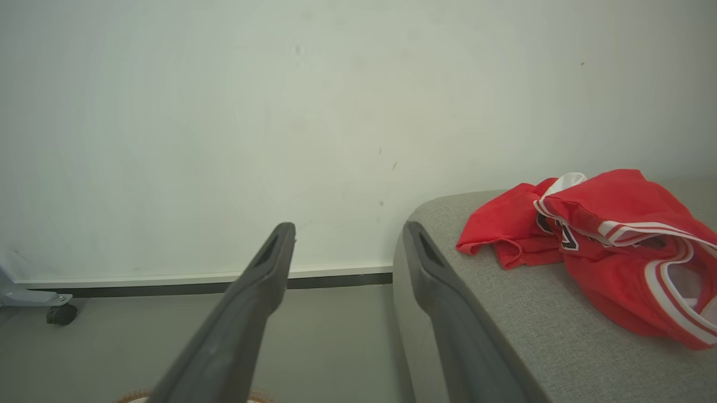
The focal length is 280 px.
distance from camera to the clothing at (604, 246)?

24.1cm.

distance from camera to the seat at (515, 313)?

26.3cm.

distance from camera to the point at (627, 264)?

22.3cm.

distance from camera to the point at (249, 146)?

58.5cm.

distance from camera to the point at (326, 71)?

51.6cm.

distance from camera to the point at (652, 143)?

58.1cm.

